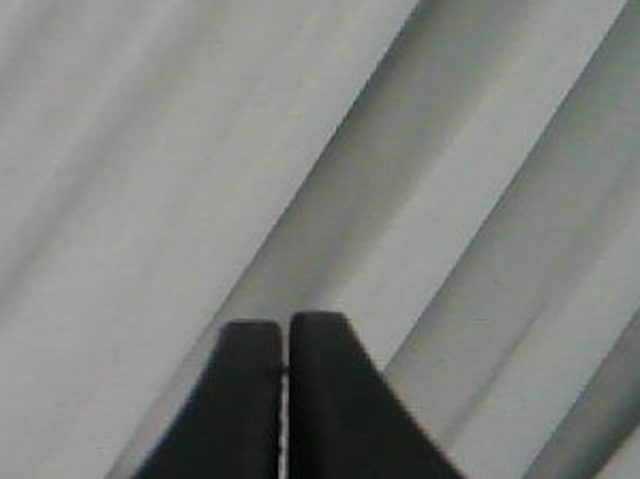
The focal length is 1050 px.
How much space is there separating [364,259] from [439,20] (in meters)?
0.154

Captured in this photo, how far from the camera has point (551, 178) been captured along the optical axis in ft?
2.161

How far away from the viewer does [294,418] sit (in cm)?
10.7

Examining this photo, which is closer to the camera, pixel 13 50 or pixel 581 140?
pixel 13 50

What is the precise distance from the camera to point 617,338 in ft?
2.137

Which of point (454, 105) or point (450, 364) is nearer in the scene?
point (454, 105)

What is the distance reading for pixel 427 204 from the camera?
61.0 cm

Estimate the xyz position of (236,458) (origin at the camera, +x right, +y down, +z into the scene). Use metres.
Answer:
(-0.007, 0.018, 0.090)

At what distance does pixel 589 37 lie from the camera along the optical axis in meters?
0.609

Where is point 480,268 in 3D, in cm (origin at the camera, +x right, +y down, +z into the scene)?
(10.0, 1.8, 66.1)

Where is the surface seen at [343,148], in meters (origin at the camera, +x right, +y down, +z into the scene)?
(0.014, -0.055, 0.634)

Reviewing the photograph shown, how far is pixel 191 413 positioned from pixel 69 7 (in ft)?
1.752

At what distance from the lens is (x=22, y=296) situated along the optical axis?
623mm

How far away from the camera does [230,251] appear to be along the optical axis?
0.616m

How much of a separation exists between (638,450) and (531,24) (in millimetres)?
270

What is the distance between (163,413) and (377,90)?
23.2 centimetres

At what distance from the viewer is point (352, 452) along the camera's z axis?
0.089m

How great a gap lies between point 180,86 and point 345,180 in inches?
4.50

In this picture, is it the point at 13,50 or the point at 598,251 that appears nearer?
the point at 13,50

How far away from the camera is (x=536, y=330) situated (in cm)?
64.1

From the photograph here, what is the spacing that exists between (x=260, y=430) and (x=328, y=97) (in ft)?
1.696
